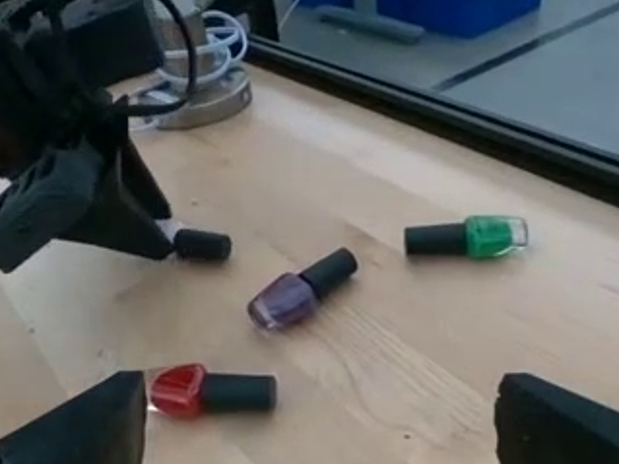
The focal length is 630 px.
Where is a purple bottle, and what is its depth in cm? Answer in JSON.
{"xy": [284, 303], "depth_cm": 30.7}
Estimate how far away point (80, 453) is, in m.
0.076
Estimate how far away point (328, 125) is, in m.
0.480
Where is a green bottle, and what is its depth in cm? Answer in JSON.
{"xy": [491, 235], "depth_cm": 32.2}
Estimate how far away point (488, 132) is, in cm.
40.5
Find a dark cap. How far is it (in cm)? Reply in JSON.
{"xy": [326, 274], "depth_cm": 32.0}
